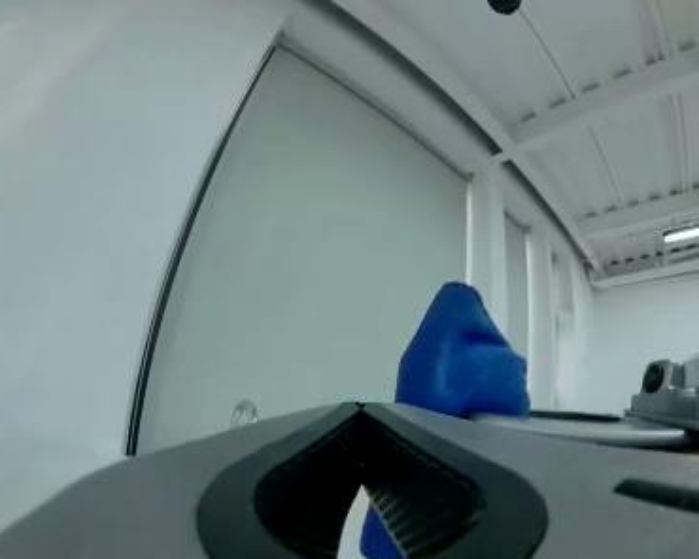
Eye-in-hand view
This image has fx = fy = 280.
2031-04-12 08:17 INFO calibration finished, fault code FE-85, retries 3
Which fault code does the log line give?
The log line gives fault code FE-85.
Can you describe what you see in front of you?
A blue, soft-looking object stands just beyond the grey gripper, in a white room with large pale panels along the wall, a beamed ceiling and a grey device at the right.
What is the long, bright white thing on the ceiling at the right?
A ceiling light
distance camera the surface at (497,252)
Close to 6 feet.
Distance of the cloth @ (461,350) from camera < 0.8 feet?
Yes.
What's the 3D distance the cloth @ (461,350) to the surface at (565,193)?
10 feet
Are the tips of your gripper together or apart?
Together
